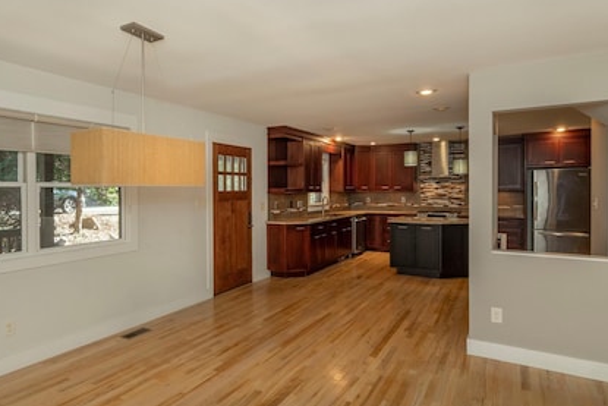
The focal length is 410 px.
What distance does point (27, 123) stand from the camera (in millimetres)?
3081

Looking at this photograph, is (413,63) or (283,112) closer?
(413,63)

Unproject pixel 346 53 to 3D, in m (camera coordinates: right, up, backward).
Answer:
(0.30, 1.10, -2.99)

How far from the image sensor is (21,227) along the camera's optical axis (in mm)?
3141

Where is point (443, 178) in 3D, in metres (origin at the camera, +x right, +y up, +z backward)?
(2.97, 0.56, -9.17)

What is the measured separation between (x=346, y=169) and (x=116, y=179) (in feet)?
24.8

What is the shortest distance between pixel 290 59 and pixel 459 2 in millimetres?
1253

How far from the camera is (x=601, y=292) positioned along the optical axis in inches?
131

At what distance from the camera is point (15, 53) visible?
2.74 metres

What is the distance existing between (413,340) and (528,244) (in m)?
3.84

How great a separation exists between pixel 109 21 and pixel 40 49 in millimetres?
835

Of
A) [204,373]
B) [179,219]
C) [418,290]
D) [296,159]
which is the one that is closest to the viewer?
[204,373]

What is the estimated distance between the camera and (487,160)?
362 centimetres

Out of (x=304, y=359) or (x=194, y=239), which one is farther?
(x=194, y=239)

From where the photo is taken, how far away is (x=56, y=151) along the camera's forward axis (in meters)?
3.31

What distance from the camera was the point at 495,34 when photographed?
2.75m

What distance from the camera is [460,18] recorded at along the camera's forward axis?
96.6 inches

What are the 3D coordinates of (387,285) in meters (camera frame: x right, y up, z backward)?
(1.19, -1.20, -6.19)

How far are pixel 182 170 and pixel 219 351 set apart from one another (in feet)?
5.86

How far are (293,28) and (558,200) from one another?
5.49m

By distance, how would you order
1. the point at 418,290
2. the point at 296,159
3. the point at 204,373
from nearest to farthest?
the point at 204,373 → the point at 418,290 → the point at 296,159

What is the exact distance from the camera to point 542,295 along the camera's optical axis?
3508 millimetres
